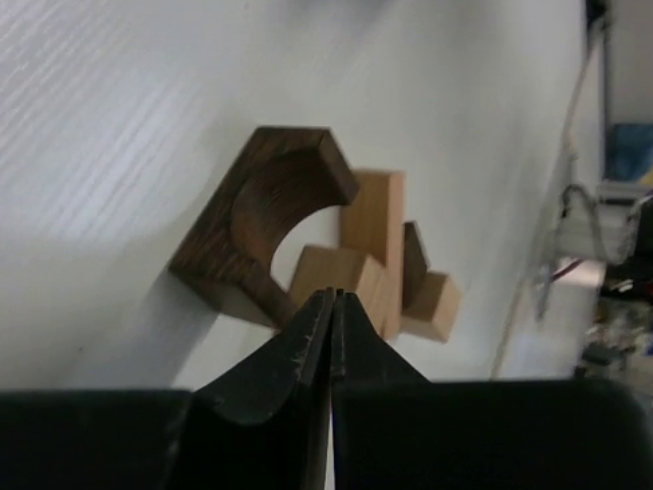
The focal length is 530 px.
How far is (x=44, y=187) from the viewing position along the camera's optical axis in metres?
0.123

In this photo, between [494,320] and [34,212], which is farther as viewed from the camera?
[494,320]

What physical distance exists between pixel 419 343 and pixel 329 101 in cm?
17.6

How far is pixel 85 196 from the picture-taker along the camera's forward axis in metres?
0.131

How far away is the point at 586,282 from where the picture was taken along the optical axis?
92.7cm

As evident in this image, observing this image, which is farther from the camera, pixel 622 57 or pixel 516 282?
pixel 622 57

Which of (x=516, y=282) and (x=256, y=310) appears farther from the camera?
(x=516, y=282)

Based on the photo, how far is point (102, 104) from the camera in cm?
13.1

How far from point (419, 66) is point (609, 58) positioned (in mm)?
738

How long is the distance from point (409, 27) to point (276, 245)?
146mm

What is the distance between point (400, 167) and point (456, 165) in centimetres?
8.2

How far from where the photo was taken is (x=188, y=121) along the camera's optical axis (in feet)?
0.506

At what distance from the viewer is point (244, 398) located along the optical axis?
0.249ft

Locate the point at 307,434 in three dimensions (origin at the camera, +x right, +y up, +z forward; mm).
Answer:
(-3, -33, 93)

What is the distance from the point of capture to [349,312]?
0.123 m

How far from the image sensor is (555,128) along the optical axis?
1.911 feet

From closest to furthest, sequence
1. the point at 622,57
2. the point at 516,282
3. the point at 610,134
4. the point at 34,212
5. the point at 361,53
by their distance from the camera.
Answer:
1. the point at 34,212
2. the point at 361,53
3. the point at 516,282
4. the point at 622,57
5. the point at 610,134

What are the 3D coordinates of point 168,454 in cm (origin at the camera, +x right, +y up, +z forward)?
(-1.1, -1.5, 3.8)

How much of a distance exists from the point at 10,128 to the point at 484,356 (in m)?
0.421

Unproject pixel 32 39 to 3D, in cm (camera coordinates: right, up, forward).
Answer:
(-6.3, 4.4, 11.6)

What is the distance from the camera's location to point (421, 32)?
0.886ft

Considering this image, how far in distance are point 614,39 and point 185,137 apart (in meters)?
0.883

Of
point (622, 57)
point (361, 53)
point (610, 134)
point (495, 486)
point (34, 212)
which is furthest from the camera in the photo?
point (610, 134)
